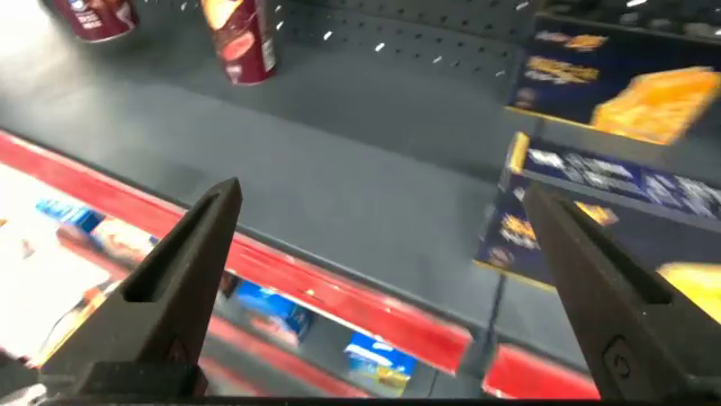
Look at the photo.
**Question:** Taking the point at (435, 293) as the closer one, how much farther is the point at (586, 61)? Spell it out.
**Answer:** Six centimetres.

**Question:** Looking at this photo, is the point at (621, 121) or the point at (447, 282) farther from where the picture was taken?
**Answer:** The point at (621, 121).

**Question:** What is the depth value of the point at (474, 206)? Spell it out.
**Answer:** Thirty-three centimetres.

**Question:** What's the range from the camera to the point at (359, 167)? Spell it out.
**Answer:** Thirty-six centimetres.

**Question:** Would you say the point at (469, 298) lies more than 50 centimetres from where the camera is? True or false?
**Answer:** False.

